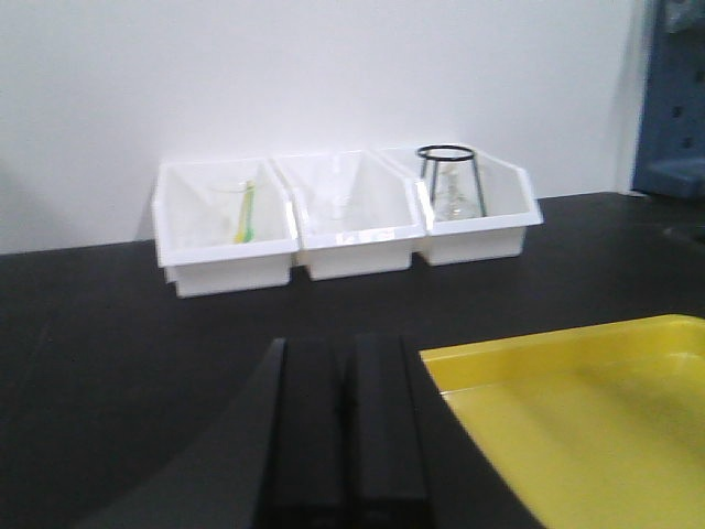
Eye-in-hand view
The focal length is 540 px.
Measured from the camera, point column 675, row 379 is 48.2 cm away.
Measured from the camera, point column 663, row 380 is 48.0 cm away.
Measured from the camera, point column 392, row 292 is 63.6 cm away.
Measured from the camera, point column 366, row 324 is 56.9 cm away.
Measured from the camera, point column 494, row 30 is 83.0 cm away.
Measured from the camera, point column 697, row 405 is 45.1 cm away.
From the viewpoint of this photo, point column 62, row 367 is 50.8 cm away.
